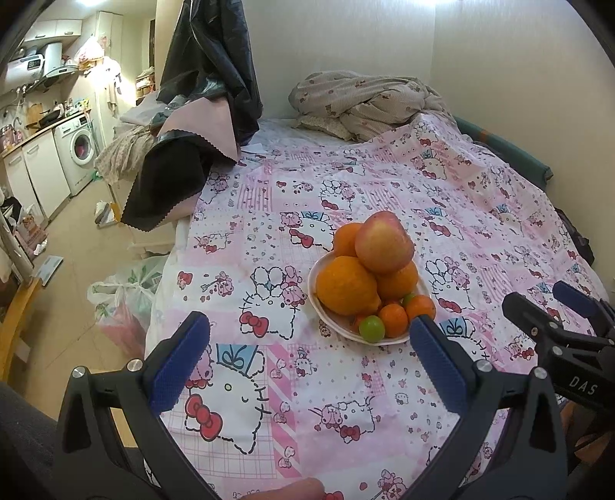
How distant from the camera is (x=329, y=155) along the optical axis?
85.4 centimetres

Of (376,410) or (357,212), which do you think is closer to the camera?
(376,410)

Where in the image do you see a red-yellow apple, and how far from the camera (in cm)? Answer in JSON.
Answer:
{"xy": [384, 244], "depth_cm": 27.7}

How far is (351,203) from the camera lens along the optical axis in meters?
0.59

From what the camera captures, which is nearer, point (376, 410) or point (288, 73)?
point (376, 410)

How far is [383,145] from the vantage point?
890 millimetres

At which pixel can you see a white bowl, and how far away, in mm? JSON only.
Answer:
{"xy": [341, 325], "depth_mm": 309}

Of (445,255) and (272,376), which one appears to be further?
(445,255)

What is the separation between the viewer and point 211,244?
0.42 metres

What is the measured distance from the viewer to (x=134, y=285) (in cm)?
58.5

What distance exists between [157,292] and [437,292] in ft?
1.62

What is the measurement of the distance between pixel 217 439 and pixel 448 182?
3.022 feet

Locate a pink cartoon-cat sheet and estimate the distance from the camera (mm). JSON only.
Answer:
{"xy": [384, 199], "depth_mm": 602}

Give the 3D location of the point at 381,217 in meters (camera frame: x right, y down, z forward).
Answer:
(0.093, -0.037, 0.292)

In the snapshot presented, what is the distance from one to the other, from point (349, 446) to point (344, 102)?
1221mm

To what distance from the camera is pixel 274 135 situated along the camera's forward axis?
1062mm

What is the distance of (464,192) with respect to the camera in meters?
0.68

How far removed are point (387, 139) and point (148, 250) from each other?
3.790 feet

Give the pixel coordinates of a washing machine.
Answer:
(78, 153)

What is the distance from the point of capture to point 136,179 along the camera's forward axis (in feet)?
1.35

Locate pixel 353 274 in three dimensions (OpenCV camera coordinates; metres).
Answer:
(0.057, 0.035, 0.300)
